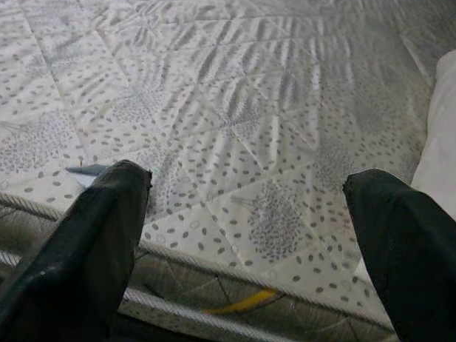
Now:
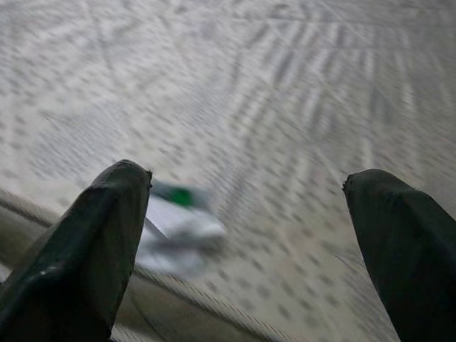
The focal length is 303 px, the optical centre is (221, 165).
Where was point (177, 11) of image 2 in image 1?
[111, 22]
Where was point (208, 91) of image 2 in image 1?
[142, 91]
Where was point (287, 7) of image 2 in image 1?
[213, 7]
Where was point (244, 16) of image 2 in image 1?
[173, 21]
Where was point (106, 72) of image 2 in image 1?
[52, 83]
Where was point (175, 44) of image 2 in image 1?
[111, 52]
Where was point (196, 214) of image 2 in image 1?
hidden
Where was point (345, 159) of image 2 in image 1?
[255, 134]
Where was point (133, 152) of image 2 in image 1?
[81, 147]
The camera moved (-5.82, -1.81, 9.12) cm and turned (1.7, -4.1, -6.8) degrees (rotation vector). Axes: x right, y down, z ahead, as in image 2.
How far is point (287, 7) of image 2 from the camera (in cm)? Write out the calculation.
Match in image 1: (213, 7)
Lens distortion: small
Without the rotation = (213, 7) rotated by (-1.7, 4.1, 6.8) degrees = (253, 19)
Parallax in x = 253 − 287 = -34 px
Pixels from centre = 253 − 221 = 32 px
Depth = (focal length × move right − pixels from centre × move ahead) / parallax = (303 × (-5.82) − 32 × 9.12) / (-34) = (-1763.46 − 291.84) / (-34) = -2055.3 / (-34) = 60.5 cm
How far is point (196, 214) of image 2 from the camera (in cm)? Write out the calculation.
Match in image 1: hidden, so can't triangulate
Depth ≈ 24.5 cm
